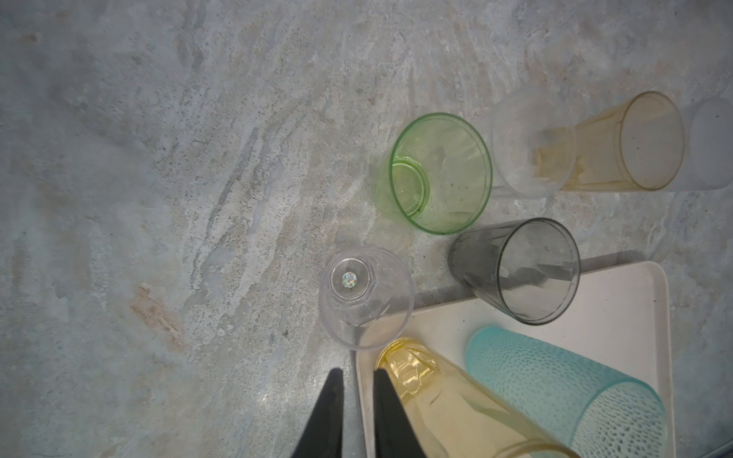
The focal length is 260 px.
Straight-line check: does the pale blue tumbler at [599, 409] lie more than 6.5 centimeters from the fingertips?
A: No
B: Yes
B
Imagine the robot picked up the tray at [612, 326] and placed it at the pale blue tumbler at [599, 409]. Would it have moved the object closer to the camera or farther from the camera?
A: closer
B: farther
A
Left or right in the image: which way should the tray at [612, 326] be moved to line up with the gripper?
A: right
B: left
B
